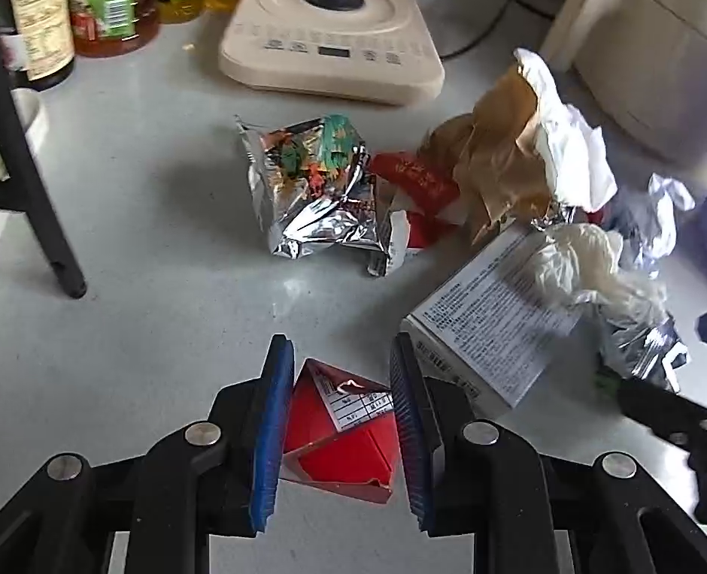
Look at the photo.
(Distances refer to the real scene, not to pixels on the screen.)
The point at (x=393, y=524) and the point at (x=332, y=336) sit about 9.1 centimeters from each other.
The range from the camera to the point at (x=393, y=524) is 17.4 centimeters.
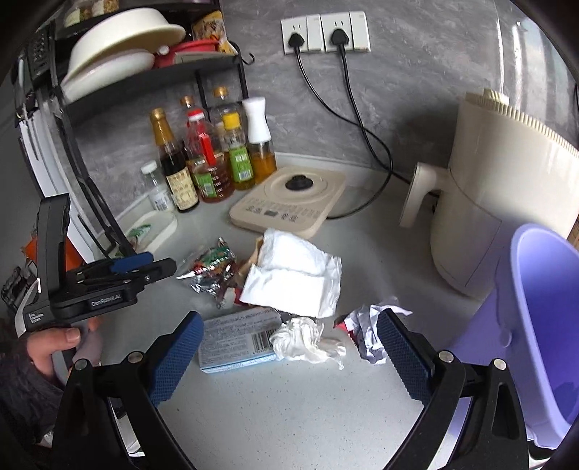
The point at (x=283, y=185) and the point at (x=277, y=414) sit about 40.1 centimeters from each other.
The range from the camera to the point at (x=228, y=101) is 45.9 centimeters.
